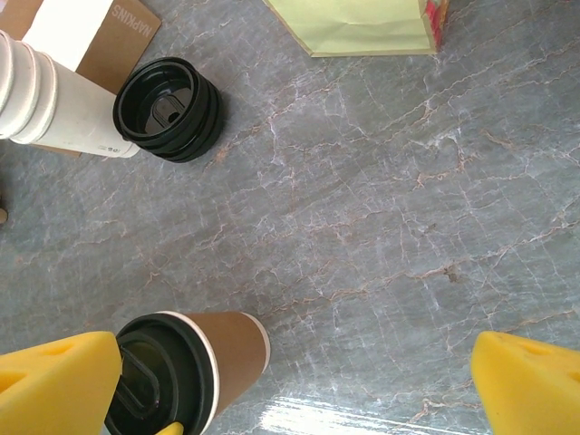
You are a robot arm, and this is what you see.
Stitching this image onto the left end of a panorama, would the cup at (188,362) sit nearer the stitch line than the far edge?
a: no
b: yes
a
Which thirds line would the black lid at (166,382) have to cross the centre of the frame to reach: right or left?
a: left
b: right
b
